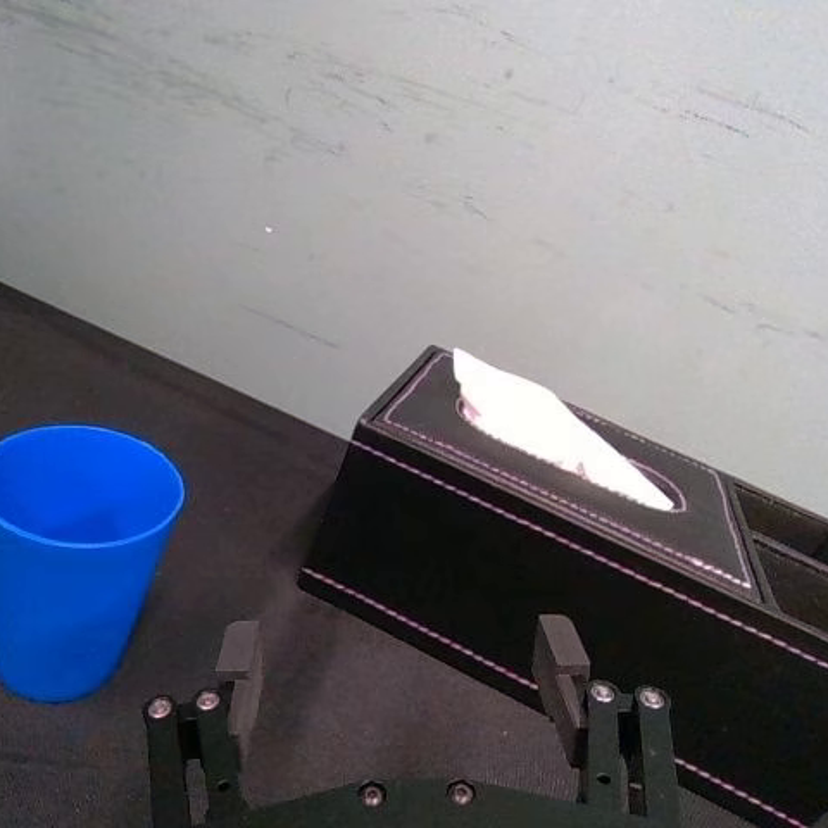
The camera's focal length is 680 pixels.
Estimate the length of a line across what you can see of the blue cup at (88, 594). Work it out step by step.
Physical size: about 9.5 cm
Edges: (72, 425), (97, 689)
Size in pixels = sqrt((97 - 72)^2 + (689 - 425)^2) = 265 px
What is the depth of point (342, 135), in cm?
63.2
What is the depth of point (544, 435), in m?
0.304
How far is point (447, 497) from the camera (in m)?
0.277
